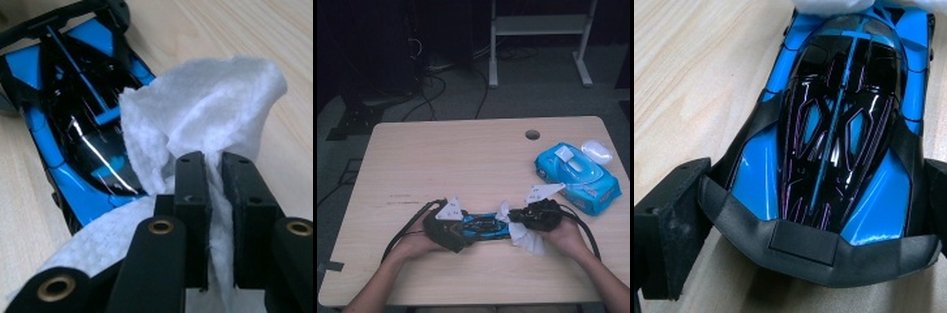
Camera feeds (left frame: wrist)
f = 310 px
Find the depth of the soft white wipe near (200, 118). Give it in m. 0.107
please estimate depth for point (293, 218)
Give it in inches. 2.7
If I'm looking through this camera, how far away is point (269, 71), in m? 0.105
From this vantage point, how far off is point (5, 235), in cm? 13.7
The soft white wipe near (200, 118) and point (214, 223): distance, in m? 0.040
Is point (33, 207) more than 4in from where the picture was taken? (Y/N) Y.
